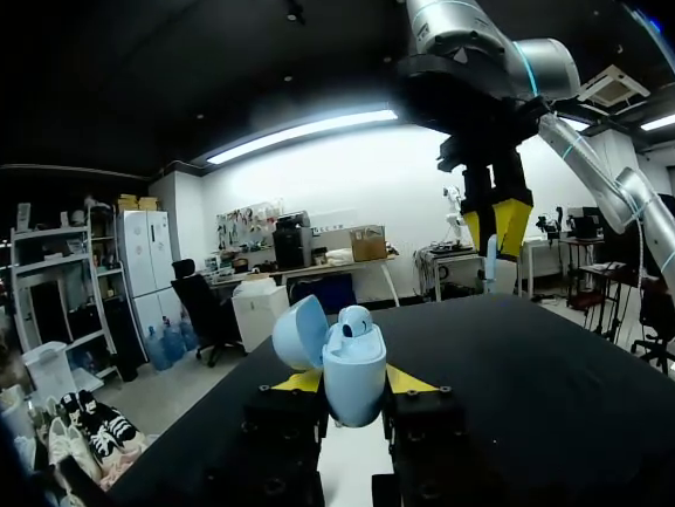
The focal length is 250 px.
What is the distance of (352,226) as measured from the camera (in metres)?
3.119

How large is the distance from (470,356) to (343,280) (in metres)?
2.551

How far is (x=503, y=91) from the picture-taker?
0.392 feet

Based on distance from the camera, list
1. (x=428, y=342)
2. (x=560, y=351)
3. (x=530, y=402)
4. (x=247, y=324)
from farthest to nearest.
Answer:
(x=247, y=324), (x=428, y=342), (x=560, y=351), (x=530, y=402)

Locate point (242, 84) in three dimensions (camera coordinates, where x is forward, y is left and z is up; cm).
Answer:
(253.1, 128.9, 223.7)

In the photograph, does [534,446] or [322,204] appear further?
[322,204]

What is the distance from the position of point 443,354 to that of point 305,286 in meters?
2.541

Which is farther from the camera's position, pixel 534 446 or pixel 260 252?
pixel 260 252

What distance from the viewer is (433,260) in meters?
2.116

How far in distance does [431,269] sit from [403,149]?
1.665 m

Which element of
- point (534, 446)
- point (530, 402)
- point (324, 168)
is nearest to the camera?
point (534, 446)

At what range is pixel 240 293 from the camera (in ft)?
7.230

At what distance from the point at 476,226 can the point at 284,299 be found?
2407 millimetres

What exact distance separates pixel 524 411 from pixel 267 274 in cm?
262.1

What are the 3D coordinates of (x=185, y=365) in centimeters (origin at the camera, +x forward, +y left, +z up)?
(211.4, 169.2, -116.4)

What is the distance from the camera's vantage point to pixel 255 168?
344.1 cm

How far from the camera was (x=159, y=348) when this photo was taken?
6.635 ft

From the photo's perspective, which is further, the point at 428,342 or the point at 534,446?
the point at 428,342

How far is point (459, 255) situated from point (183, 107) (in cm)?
401.7

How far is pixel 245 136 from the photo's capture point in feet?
9.785

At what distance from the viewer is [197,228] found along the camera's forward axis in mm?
3470

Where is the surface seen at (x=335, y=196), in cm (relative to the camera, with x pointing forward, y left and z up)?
(316.8, 3.7, 74.8)

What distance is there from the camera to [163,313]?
2.592 m
